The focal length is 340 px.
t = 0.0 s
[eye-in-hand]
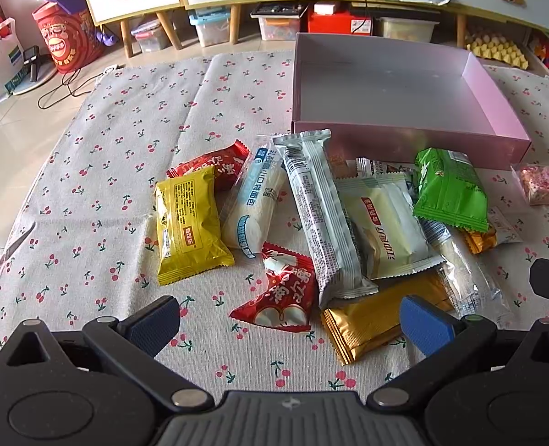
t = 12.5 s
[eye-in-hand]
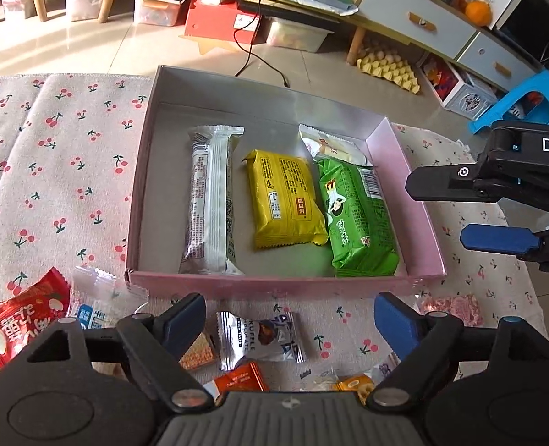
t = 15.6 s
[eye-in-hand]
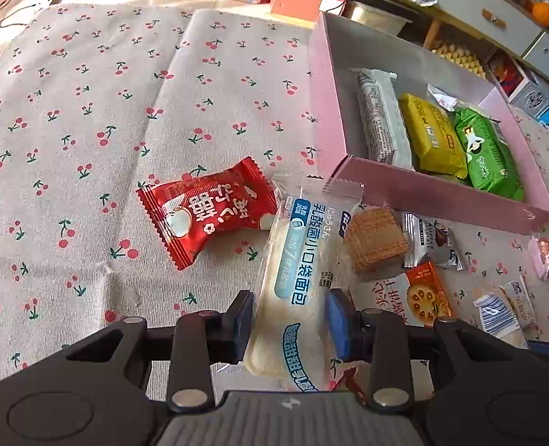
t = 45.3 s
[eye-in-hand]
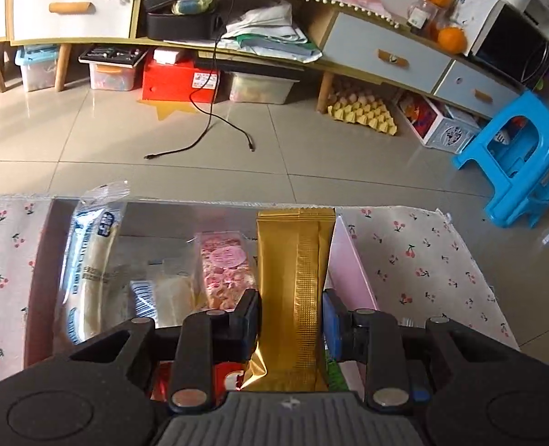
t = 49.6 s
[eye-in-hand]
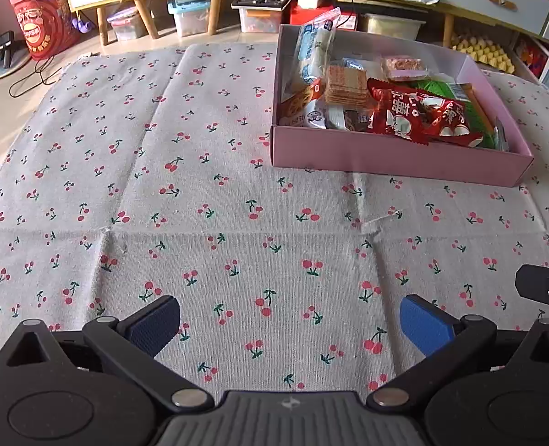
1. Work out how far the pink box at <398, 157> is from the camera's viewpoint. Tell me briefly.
Somewhere near 260 millimeters.
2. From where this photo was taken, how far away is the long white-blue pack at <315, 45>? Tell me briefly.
The depth is 303 millimeters.
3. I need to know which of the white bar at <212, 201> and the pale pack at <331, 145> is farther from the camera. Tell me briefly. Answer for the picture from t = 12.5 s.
The farther one is the pale pack.
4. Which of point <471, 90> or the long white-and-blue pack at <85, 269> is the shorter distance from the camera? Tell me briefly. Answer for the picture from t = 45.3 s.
The long white-and-blue pack at <85, 269> is closer to the camera.
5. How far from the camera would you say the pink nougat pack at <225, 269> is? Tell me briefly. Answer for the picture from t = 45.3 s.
That's 203 millimeters.
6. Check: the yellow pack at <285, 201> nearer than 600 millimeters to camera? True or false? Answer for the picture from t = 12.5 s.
True
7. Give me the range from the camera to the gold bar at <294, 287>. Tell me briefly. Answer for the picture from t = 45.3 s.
The gold bar at <294, 287> sits about 136 millimeters away.
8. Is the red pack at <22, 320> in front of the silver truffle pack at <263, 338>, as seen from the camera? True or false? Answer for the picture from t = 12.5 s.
True
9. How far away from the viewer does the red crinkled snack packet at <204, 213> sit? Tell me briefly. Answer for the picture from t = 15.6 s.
180 millimeters from the camera.
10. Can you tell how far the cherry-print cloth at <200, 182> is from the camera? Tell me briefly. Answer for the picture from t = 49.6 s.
272 millimeters or so.
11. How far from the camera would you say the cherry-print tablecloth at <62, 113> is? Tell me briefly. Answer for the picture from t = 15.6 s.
211 millimeters.
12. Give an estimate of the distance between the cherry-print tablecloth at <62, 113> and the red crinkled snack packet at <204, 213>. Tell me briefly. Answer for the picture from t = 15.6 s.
That's roughly 148 millimeters.
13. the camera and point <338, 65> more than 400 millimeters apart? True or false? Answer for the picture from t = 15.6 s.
False
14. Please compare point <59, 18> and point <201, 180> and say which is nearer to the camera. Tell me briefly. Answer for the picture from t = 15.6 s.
Pretty sure it's point <201, 180>.
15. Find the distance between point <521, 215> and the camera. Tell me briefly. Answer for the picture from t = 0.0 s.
Roughly 263 millimeters from the viewpoint.
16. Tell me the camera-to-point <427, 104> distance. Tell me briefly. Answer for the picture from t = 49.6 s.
255 millimeters from the camera.
